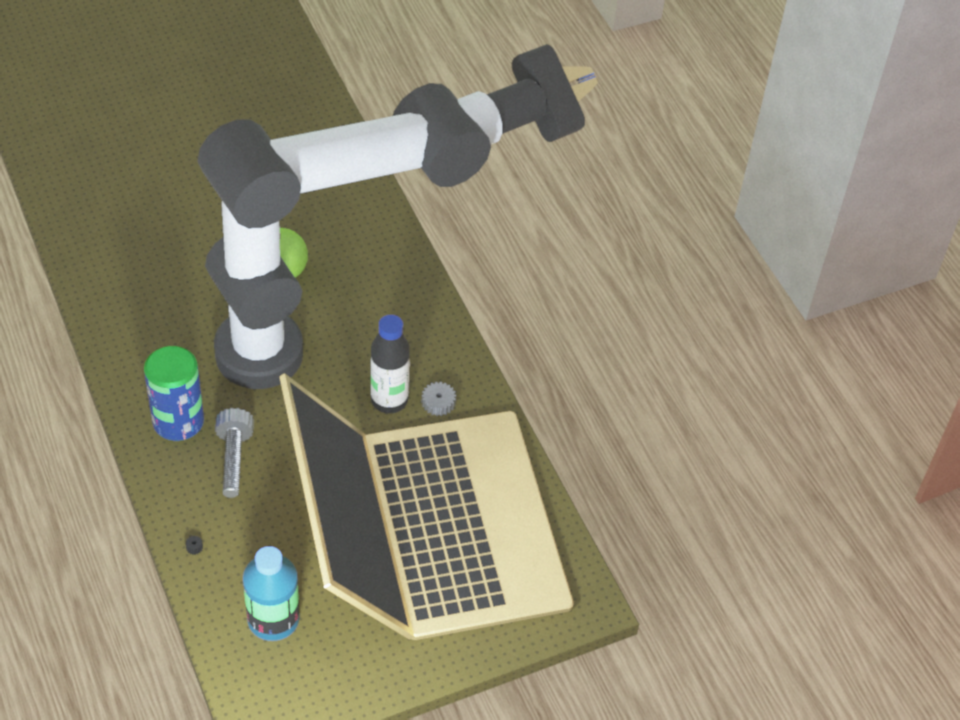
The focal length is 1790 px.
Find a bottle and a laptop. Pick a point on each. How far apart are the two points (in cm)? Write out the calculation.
Bottle: at (390, 366), depth ≈ 226.8 cm
Laptop: at (427, 520), depth ≈ 223.5 cm
Gap in the image plane ≈ 19.8 cm
Depth gap = 226.8 - 223.5 = 3.3 cm
Straight-line distance = √(gap in the image plane² + depth gap²) = √(19.8² + 3.3²) = 20.1 cm
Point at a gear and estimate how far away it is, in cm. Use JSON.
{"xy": [438, 399], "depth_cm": 234.8}
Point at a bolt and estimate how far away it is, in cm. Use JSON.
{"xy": [233, 434], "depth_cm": 227.6}
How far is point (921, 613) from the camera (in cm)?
329.0
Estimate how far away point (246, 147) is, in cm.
208.8
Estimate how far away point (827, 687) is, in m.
3.19
